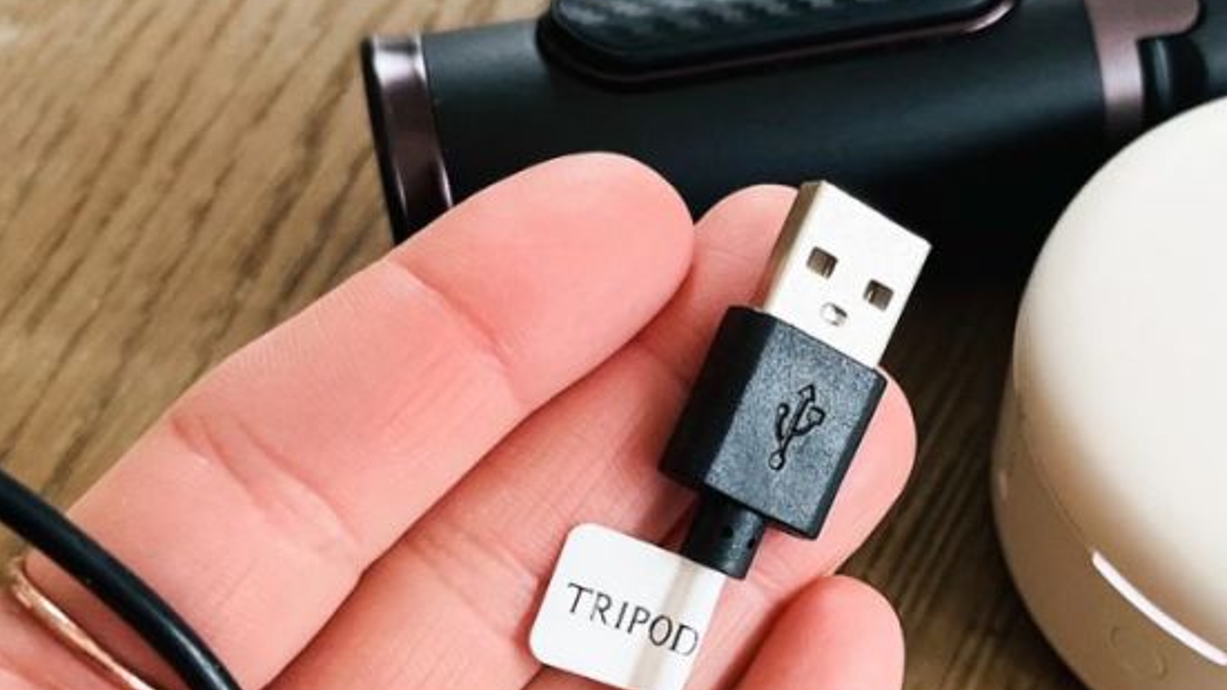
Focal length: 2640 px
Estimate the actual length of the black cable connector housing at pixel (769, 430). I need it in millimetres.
23 mm.
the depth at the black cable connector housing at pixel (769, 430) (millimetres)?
238 mm.
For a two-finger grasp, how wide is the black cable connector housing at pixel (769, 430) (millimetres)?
15 mm.
